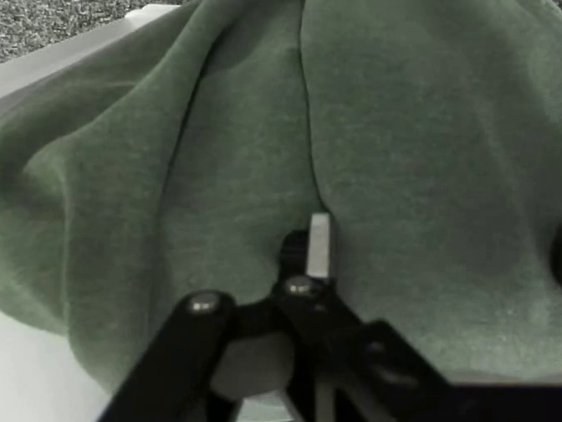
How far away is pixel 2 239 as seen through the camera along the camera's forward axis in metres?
0.175

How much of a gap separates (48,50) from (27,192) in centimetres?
27.3

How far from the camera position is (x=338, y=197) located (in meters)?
0.168

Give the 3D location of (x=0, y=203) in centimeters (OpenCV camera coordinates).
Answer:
(-8.3, -0.3, 17.9)

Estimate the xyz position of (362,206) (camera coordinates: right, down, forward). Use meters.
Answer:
(0.024, -0.001, 0.167)

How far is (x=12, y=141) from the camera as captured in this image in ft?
0.627

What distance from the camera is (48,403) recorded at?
0.447 m

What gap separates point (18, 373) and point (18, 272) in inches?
10.40

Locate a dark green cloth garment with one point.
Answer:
(429, 126)

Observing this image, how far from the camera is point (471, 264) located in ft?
0.526

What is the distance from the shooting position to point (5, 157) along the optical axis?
7.40 inches

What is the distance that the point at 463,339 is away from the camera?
156 millimetres

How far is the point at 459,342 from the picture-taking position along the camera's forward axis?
15.6 centimetres
